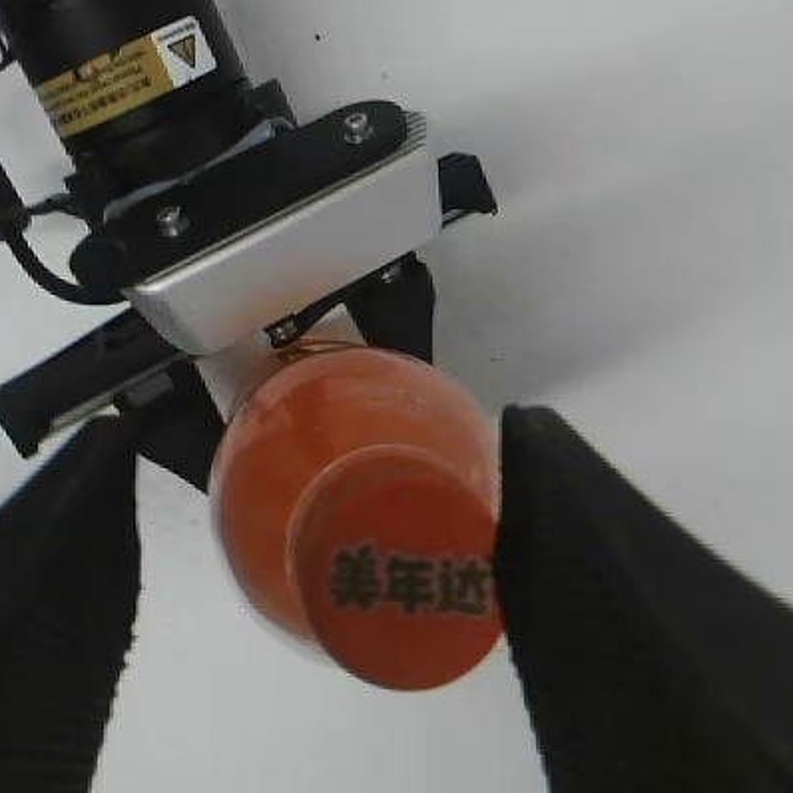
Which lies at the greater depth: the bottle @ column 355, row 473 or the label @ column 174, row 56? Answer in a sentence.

The label, it's more distant.

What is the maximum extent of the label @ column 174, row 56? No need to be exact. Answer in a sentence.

It's 5 centimeters long.

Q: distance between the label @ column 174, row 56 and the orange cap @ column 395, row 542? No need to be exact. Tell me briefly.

About 16 centimeters, straight-line.

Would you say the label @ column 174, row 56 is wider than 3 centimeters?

No.

